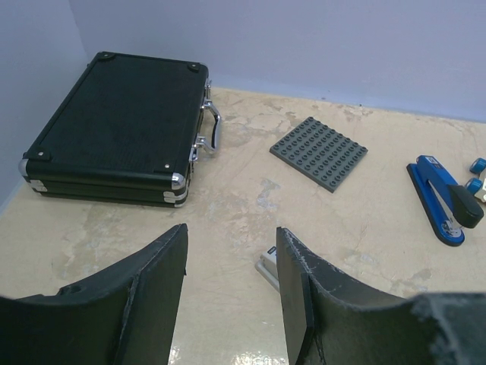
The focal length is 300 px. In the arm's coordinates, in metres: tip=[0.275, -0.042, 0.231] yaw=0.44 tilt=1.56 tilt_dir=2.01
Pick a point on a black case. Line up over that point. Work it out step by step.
Black case: pixel (122, 141)
Where the gripper would land: (220, 342)
Error right in the picture ~ -0.146 m
Error up in the picture ~ 0.231 m
Picture right, in the arm's axes = (cos(yaw), sin(yaw)) = (cos(0.44), sin(0.44)) = (0.905, 0.426)
Picture up, in the arm's axes = (-sin(yaw), cos(yaw)) = (-0.426, 0.905)
Move = error right * picture right + error up * picture up = -0.146 * (0.905, 0.426) + 0.231 * (-0.426, 0.905) = (-0.231, 0.147) m
Goal = tip + move = (0.275, -0.042) + (-0.231, 0.147) = (0.044, 0.105) m
Length of the move = sqrt((-0.231)**2 + 0.147**2) = 0.274 m
Lined up before moving (within 0.02 m)? 0.274 >= 0.02, so no
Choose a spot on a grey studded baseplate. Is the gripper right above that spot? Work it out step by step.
Grey studded baseplate: pixel (317, 151)
Where the gripper would land: (220, 342)
Error right in the picture ~ 0.152 m
Error up in the picture ~ 0.297 m
Picture right, in the arm's axes = (cos(yaw), sin(yaw)) = (cos(0.44), sin(0.44)) = (0.905, 0.426)
Picture up, in the arm's axes = (-sin(yaw), cos(yaw)) = (-0.426, 0.905)
Move = error right * picture right + error up * picture up = 0.152 * (0.905, 0.426) + 0.297 * (-0.426, 0.905) = (0.011, 0.334) m
Goal = tip + move = (0.275, -0.042) + (0.011, 0.334) = (0.286, 0.292) m
Length of the move = sqrt(0.011**2 + 0.334**2) = 0.334 m
Lined up (within 0.02 m)? 0.334 >= 0.02, so no
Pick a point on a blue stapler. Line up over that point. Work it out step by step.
Blue stapler: pixel (451, 208)
Where the gripper would land: (220, 342)
Error right in the picture ~ 0.316 m
Error up in the picture ~ 0.165 m
Picture right, in the arm's axes = (cos(yaw), sin(yaw)) = (cos(0.44), sin(0.44)) = (0.905, 0.426)
Picture up, in the arm's axes = (-sin(yaw), cos(yaw)) = (-0.426, 0.905)
Move = error right * picture right + error up * picture up = 0.316 * (0.905, 0.426) + 0.165 * (-0.426, 0.905) = (0.216, 0.284) m
Goal = tip + move = (0.275, -0.042) + (0.216, 0.284) = (0.491, 0.242) m
Length of the move = sqrt(0.216**2 + 0.284**2) = 0.357 m
Lined up before moving (within 0.02 m)? 0.357 >= 0.02, so no
